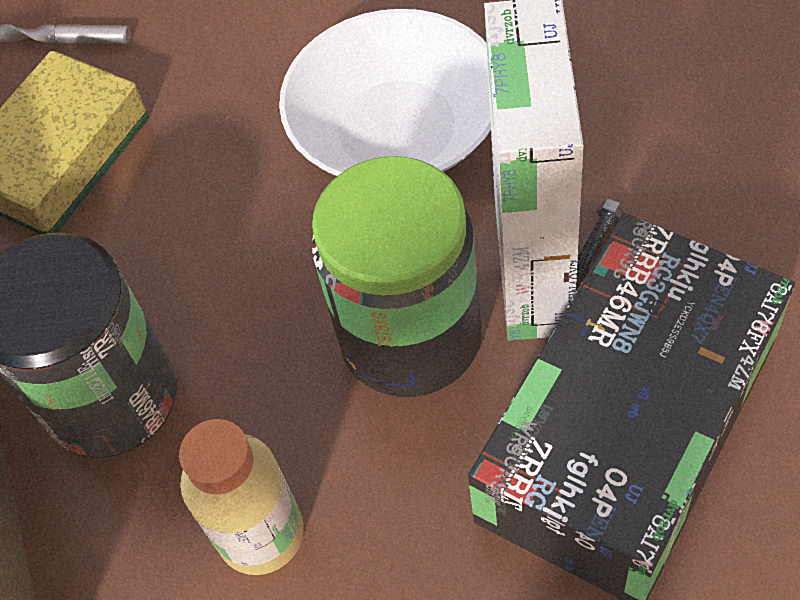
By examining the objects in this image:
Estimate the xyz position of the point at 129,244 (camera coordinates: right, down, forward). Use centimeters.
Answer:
(-15.9, -3.3, 70.1)

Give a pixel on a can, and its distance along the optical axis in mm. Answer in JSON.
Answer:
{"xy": [81, 346], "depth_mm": 542}

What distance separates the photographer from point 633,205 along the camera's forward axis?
68.0 cm

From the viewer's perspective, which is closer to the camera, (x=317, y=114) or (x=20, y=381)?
(x=20, y=381)

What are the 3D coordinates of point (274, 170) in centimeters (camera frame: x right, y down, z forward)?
(-7.6, -7.8, 71.9)

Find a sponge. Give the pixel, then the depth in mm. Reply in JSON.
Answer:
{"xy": [62, 139], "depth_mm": 704}

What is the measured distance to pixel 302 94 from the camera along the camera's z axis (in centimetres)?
71.7

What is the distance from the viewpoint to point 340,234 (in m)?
0.547

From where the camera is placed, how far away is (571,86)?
51.6 centimetres

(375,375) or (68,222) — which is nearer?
(375,375)

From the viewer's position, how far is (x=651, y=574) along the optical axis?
516 mm

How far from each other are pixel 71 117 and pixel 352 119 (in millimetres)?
168

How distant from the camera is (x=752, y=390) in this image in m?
0.614

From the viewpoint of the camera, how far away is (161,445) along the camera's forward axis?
0.632 meters

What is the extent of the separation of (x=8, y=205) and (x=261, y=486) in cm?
27.4

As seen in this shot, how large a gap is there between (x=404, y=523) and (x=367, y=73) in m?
0.291

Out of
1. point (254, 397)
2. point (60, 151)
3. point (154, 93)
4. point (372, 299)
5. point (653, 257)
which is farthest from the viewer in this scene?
point (154, 93)

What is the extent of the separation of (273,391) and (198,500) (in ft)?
0.405

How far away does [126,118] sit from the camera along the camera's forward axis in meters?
0.727
